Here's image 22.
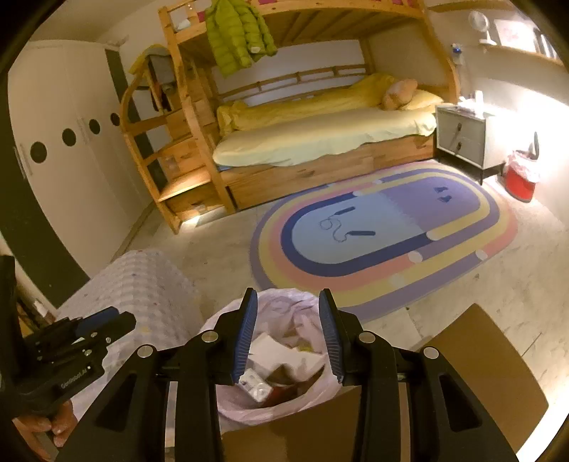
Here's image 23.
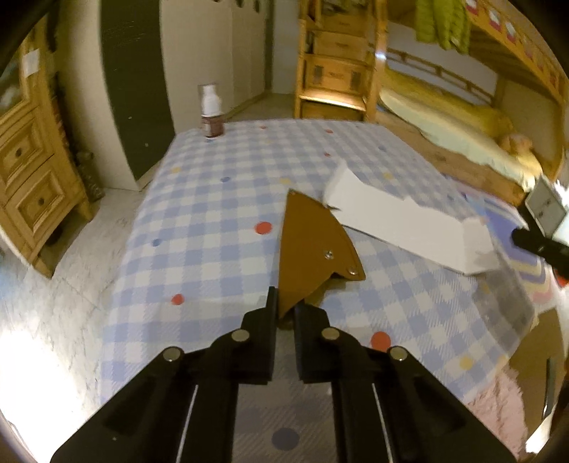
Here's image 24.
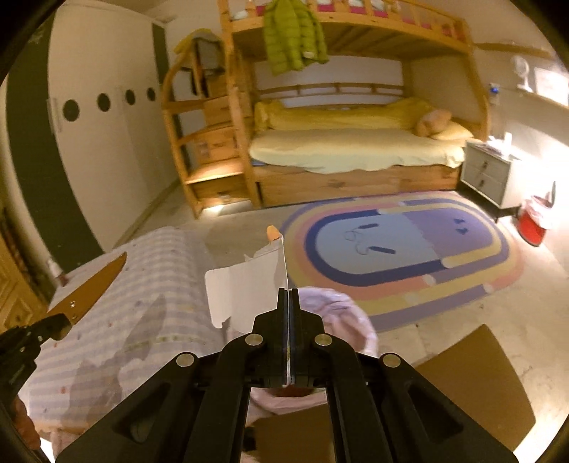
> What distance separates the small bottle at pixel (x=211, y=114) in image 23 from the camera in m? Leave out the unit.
0.29
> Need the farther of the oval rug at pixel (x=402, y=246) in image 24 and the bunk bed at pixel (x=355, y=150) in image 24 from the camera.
bunk bed
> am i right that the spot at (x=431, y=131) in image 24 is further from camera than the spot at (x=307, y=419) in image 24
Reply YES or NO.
YES
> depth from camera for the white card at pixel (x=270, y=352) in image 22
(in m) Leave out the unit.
0.46
